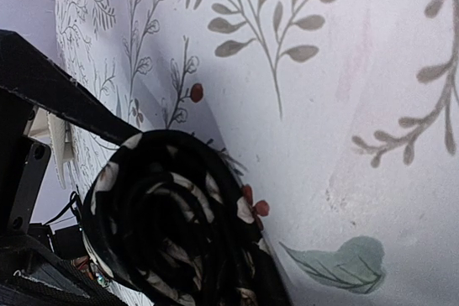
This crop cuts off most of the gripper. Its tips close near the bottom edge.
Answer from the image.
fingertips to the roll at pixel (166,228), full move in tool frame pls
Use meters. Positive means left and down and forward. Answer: [+0.009, -0.031, +0.003]
